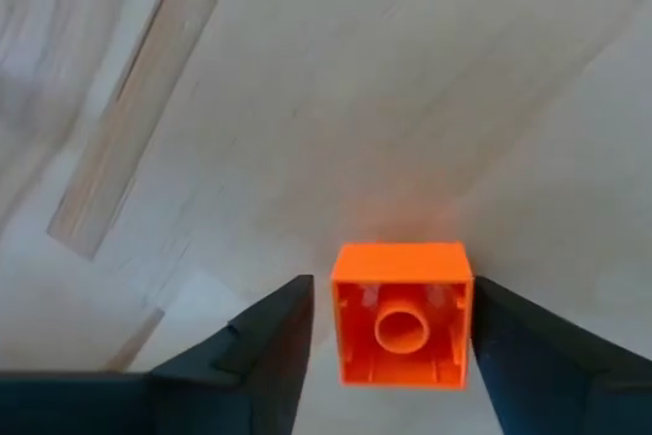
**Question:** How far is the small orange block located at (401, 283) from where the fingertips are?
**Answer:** 0.6 inches

